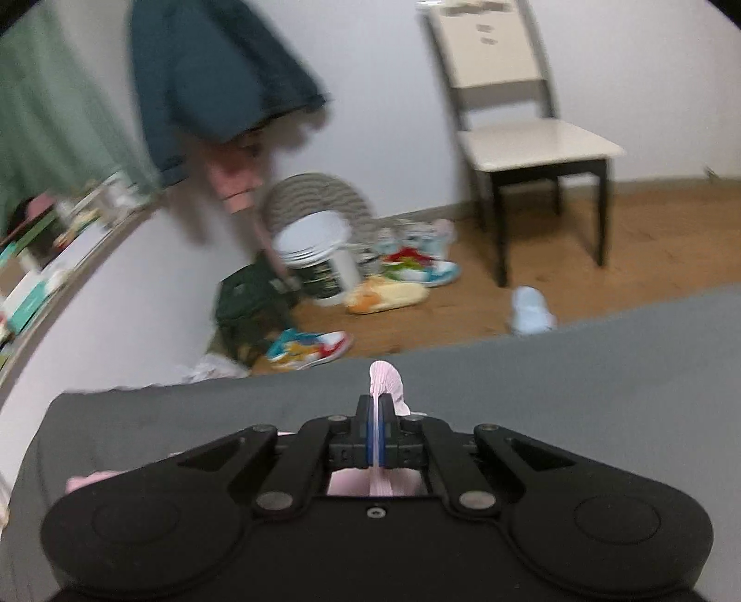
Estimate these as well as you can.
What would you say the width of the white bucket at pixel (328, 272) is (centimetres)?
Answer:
About 20.6 cm
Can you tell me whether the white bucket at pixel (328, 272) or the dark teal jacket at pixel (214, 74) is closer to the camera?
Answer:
The dark teal jacket
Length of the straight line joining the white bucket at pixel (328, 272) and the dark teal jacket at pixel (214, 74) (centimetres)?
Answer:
About 75.1 cm
